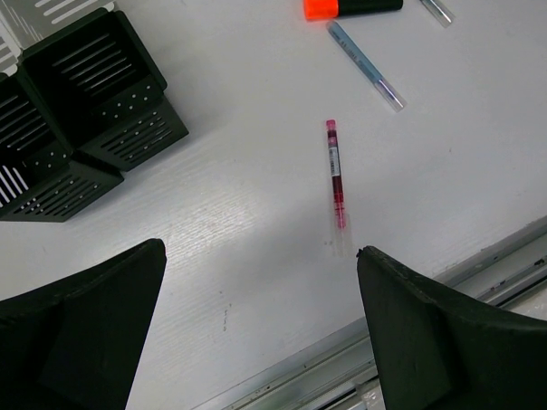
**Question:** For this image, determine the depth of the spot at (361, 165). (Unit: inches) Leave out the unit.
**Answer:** 14.6

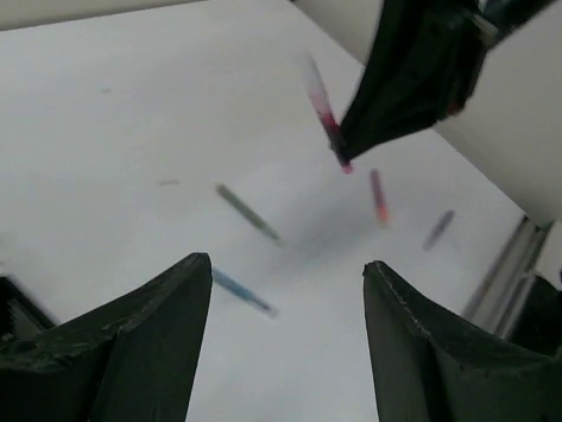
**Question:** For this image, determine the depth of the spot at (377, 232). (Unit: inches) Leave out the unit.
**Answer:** 26.8

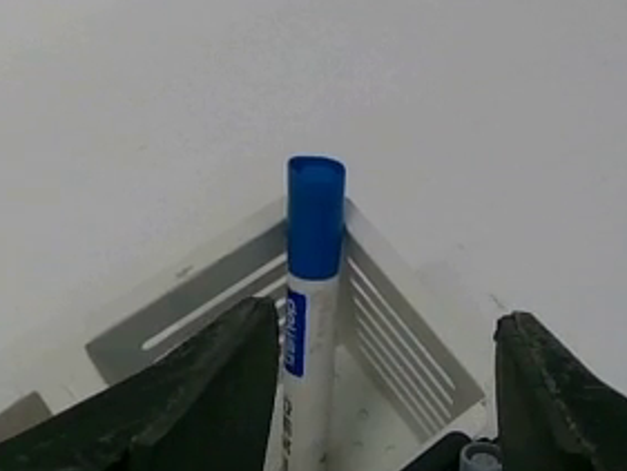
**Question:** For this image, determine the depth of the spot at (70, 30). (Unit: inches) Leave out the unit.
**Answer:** 17.1

